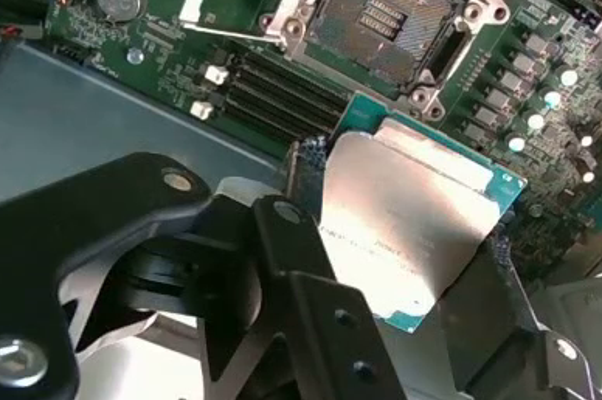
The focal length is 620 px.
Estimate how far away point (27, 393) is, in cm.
6.3
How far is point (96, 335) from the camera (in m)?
0.105
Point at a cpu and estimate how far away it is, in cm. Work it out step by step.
Position in the image: (408, 220)
Edges: (326, 163), (468, 261)
Span in pixels = √((468 - 326)² + (261 - 163)²) = 173 px
True span ≈ 4.3 cm
Distance = focal length × true span / span in pixels = 620 × 4.3 / 173 = 15.4 cm
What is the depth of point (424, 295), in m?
0.158
